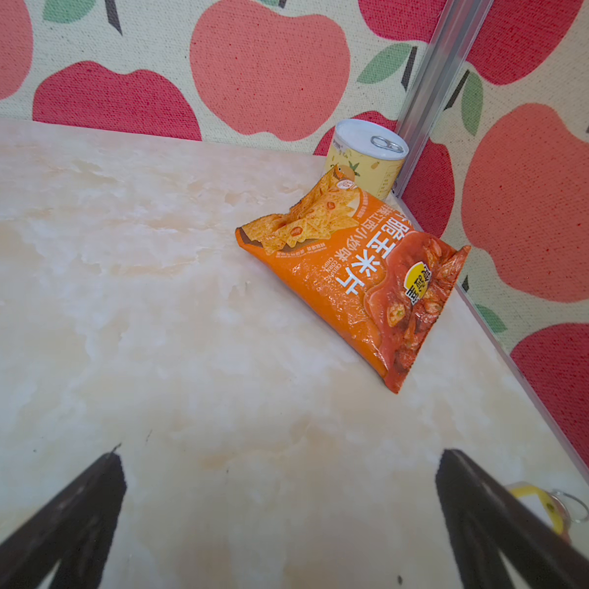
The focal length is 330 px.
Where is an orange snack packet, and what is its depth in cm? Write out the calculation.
Location: (375, 275)
Edges: (316, 311), (405, 218)
Size in the image = √((405 − 316)² + (311 − 218)²) = 129 px
Physical size ≈ 9.7 cm
Depth = focal length × physical size / size in the image = 330 × 9.7 / 129 = 24.8 cm
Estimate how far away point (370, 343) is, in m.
0.21
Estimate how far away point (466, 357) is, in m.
0.24
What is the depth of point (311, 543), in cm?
14.8
